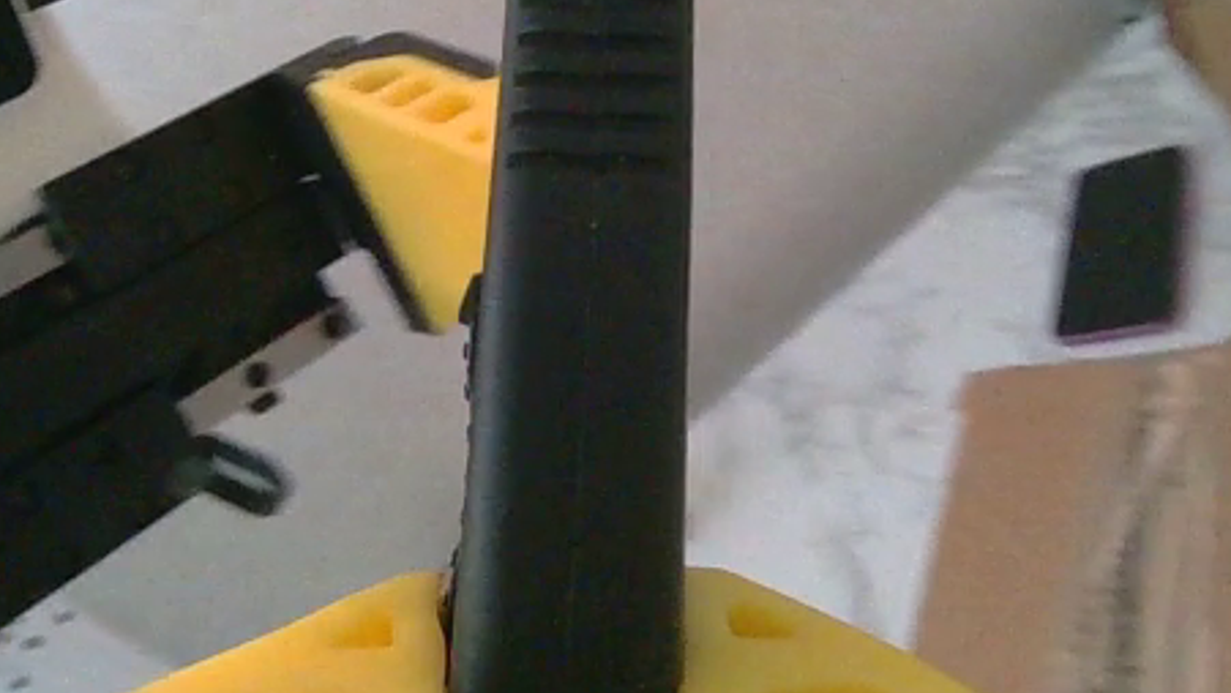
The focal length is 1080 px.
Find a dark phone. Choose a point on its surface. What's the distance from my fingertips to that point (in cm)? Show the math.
Where the fingertips would meet: pixel (552, 636), depth ~ 9.3 cm
Dark phone: pixel (1131, 200), depth ~ 65.8 cm
Ahead = object depth - fingertip depth = 65.8 - 9.3 = 56.5 cm
Right of the fingertips ~ 36.0 cm
Down from the fingertips ~ -4.9 cm
Total distance = sqrt(ahead**2 + right**2 + down**2) = sqrt(56.5**2 + 36.0**2 + (-4.9)**2) = 67.2 cm
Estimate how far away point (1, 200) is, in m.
0.210
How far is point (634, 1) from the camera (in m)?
0.076
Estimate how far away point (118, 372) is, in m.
0.211
